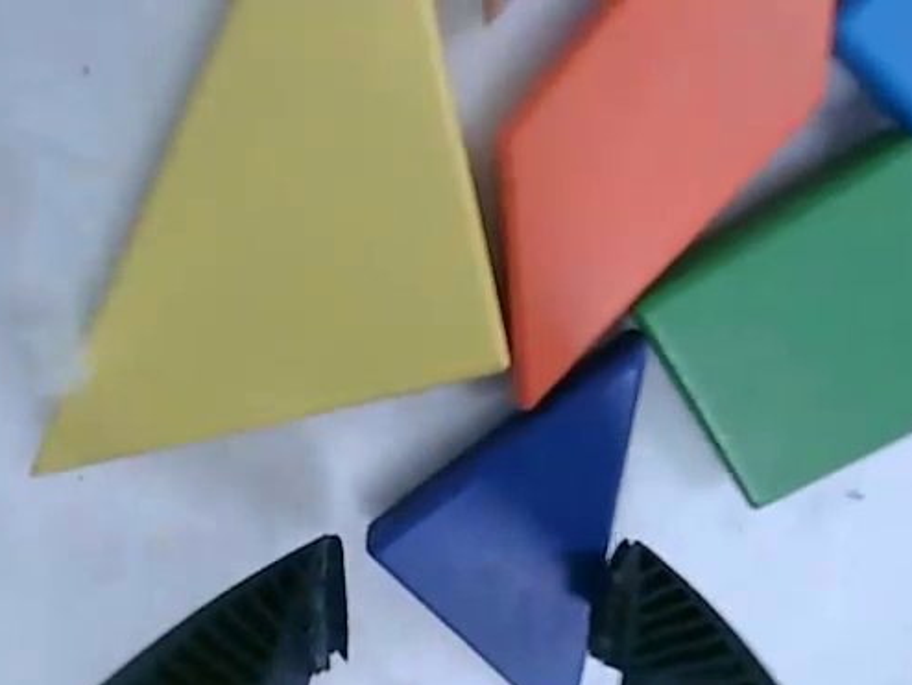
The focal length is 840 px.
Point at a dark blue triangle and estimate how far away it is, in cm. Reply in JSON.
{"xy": [512, 538], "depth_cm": 13.5}
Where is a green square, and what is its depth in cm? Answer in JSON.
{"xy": [807, 314], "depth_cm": 11.9}
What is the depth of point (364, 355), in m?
0.120
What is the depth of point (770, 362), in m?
0.122
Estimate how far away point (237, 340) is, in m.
0.121
